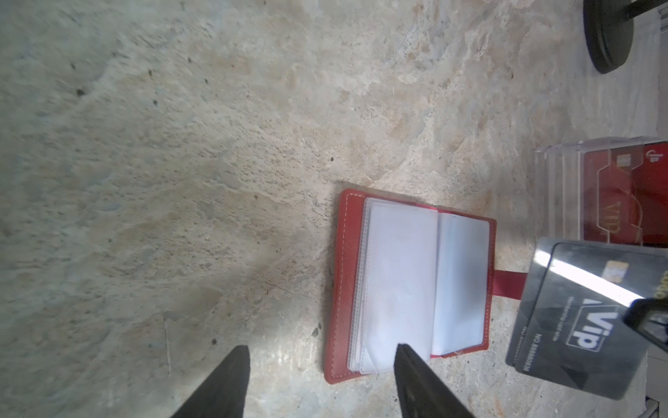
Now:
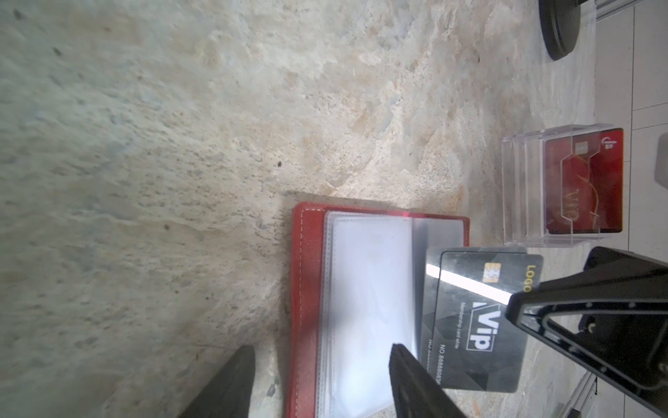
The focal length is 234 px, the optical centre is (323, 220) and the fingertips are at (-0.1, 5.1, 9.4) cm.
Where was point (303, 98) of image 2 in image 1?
[352, 110]
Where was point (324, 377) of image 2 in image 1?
[356, 328]
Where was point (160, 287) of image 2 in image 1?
[249, 237]
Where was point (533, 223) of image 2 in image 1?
[570, 232]
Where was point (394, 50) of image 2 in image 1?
[429, 71]
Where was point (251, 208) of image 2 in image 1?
[310, 190]
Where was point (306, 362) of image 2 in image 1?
[343, 314]
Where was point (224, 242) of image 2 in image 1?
[290, 213]
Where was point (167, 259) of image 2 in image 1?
[254, 219]
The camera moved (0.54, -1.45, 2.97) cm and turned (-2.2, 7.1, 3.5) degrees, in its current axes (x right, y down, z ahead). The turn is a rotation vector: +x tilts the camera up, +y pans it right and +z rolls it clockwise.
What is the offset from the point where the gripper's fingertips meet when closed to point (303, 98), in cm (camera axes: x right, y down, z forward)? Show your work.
Match in image 1: (352, 110)
Lens distortion: small
Without the rotation = (352, 110) rotated by (2.2, -7.1, -3.5) degrees = (316, 99)
Disparity in x = 316 − 303 = 13 px
Pixels from centre = 316 − 323 = -7 px
Depth = (focal length × move right − pixels from centre × move ahead) / disparity = (234 × 0.54 − (-7) × 2.97) / 13 = (126.36 − (-20.79)) / 13 = 147.15 / 13 = 11.3 cm
Right of the camera ≈ -1.0 cm
Down from the camera ≈ -5.5 cm
From the fingertips = (right, down, depth) − fingertips = (-1.0, -5.5, 11.3) − (-0.1, 5.1, 9.4) = (-0.9, -10.6, 1.9) cm
Between the fingers? no
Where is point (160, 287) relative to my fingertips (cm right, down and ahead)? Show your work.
Match in image 1: (249, 237)
Lens distortion: small
Without the rotation = (249, 237) rotated by (2.2, -7.1, -3.5) degrees = (217, 234)
Disparity in x = 217 − 160 = 57 px
Pixels from centre = 217 − 323 = -106 px
Depth = (focal length × move right − pixels from centre × move ahead) / disparity = (234 × 0.54 − (-106) × 2.97) / 57 = (126.36 − (-314.82)) / 57 = 441.18 / 57 = 7.7 cm
Right of the camera = (x − centre x) × depth / focal length = (160 − 323) × 7.7 / 234 = -5.4 cm
Down from the camera = (y − centre y) × depth / focal length = (287 − 220) × 7.7 / 234 = 2.2 cm
From the fingertips = (right, down, depth) − fingertips = (-5.4, 2.2, 7.7) − (-0.1, 5.1, 9.4) = (-5.3, -2.9, -1.7) cm
Between the fingers? no
